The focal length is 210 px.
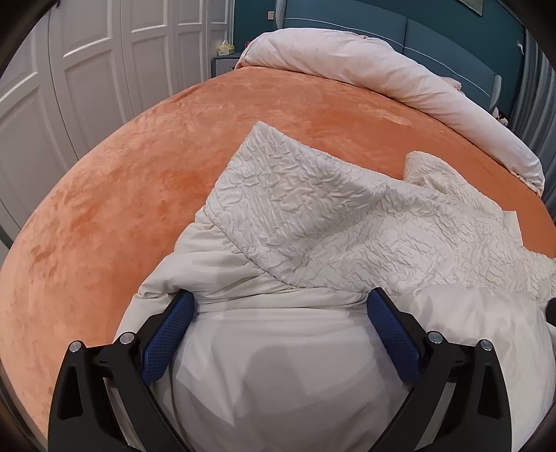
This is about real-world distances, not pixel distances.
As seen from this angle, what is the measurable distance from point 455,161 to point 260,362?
21.03 inches

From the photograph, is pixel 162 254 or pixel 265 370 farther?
pixel 162 254

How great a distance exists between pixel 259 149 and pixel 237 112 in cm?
26.0

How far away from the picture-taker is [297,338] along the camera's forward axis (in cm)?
10.3

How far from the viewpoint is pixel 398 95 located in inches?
22.80

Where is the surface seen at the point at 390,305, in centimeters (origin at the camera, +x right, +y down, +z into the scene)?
(5.3, 3.4, 8.9)

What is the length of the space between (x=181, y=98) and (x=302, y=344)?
1.677ft

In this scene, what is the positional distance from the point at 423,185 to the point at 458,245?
0.257 ft

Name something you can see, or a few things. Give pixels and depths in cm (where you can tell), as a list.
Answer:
- curtain (534, 103)
- large cream garment (312, 223): 12.0 cm
- orange blanket (156, 166): 21.4 cm
- rolled pale duvet (364, 70): 56.6 cm
- blue headboard (433, 35)

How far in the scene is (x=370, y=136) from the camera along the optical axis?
0.327m

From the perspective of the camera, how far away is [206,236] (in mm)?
125

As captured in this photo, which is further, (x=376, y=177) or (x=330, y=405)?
(x=376, y=177)

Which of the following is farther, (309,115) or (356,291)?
(309,115)

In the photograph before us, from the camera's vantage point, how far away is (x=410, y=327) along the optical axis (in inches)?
2.78

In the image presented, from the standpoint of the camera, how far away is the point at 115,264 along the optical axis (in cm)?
13.5

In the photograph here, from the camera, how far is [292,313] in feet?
0.373

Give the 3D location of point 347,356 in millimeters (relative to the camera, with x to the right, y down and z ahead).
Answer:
(35, 63, 95)

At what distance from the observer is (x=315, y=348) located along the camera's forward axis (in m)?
0.099
